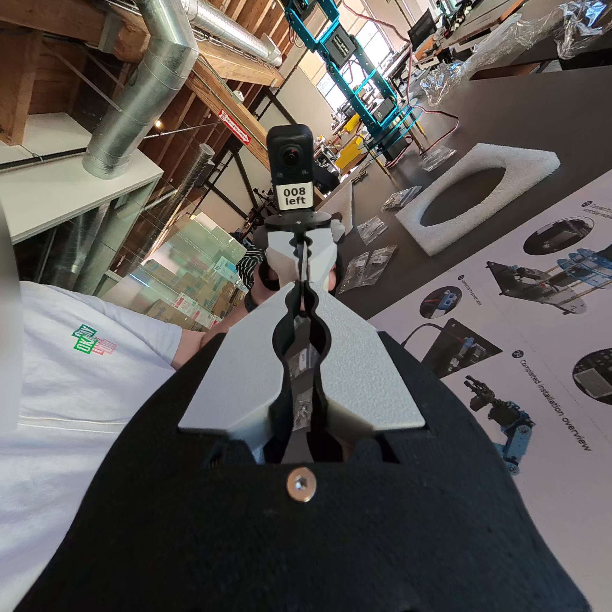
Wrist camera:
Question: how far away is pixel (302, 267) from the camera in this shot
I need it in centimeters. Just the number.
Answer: 18.5

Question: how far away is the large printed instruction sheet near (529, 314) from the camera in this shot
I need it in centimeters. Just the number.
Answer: 14.7

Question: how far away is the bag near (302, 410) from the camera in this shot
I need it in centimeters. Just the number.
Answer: 25.6

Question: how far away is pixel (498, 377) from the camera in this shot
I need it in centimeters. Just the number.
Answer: 13.4

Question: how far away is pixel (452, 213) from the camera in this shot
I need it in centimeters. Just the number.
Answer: 27.7

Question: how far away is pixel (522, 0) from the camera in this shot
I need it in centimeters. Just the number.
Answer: 165.5

